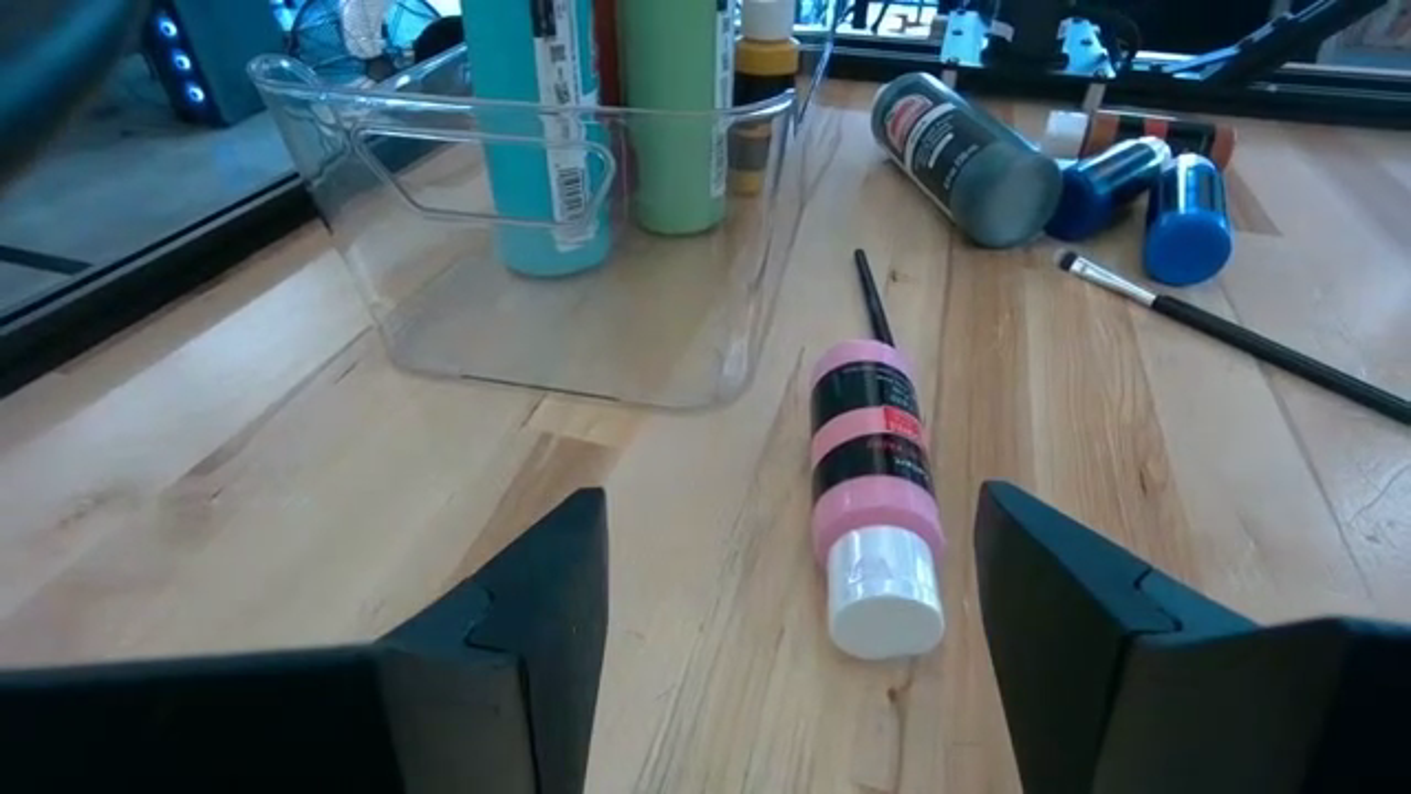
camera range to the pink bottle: 6.9 inches
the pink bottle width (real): 1.2 inches
